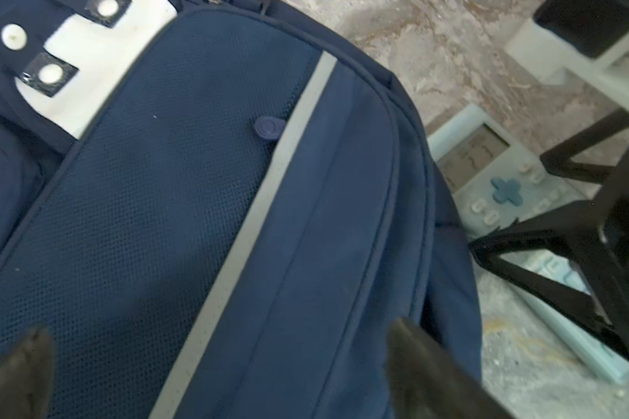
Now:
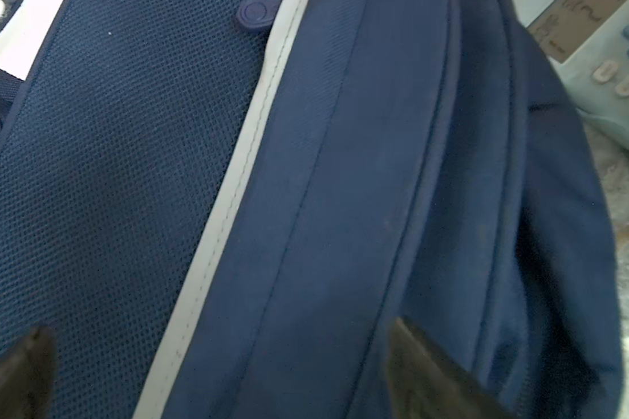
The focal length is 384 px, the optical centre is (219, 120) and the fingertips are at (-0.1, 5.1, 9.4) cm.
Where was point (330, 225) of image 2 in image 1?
[306, 288]
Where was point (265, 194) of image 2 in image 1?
[263, 259]
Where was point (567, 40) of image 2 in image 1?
[457, 179]
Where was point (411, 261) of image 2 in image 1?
[358, 321]
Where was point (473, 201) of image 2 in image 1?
[397, 284]
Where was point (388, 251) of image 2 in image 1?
[345, 310]
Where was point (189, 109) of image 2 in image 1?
[211, 187]
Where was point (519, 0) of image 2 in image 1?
[433, 144]
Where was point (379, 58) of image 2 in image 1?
[347, 177]
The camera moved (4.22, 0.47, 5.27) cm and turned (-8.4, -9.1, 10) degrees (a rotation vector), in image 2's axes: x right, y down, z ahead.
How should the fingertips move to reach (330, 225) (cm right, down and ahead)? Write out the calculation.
Match in image 1: (306, 288)
Lens distortion: small
Without the rotation = (306, 288) rotated by (8.4, 9.1, -10) degrees = (391, 209)
Disparity in x = 391 - 330 = 61 px
Pixels from centre = 391 - 219 = 172 px
Depth = (focal length * move right - pixels from centre * move ahead) / disparity = (384 * 4.22 - 172 * 5.27) / 61 = (1620.48 - 906.44) / 61 = 714.04 / 61 = 11.7 cm
Right of the camera ~ 3.4 cm
Down from the camera ~ 3.0 cm
From the fingertips = (right, down, depth) - fingertips = (3.4, 3.0, 11.7) - (-0.1, 5.1, 9.4) = (3.5, -2.1, 2.3) cm
Between the fingers? no
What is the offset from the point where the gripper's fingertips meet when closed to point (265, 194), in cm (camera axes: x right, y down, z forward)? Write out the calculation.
Match in image 1: (263, 259)
Lens distortion: small
Without the rotation = (263, 259) rotated by (8.4, 9.1, -10) degrees = (342, 187)
Disparity in x = 342 - 265 = 77 px
Pixels from centre = 342 - 219 = 123 px
Depth = (focal length * move right - pixels from centre * move ahead) / disparity = (384 * 4.22 - 123 * 5.27) / 77 = (1620.48 - 648.21) / 77 = 972.27 / 77 = 12.6 cm
Right of the camera ~ 1.5 cm
Down from the camera ~ 2.2 cm
From the fingertips = (right, down, depth) - fingertips = (1.5, 2.2, 12.6) - (-0.1, 5.1, 9.4) = (1.6, -2.9, 3.2) cm
Between the fingers? no
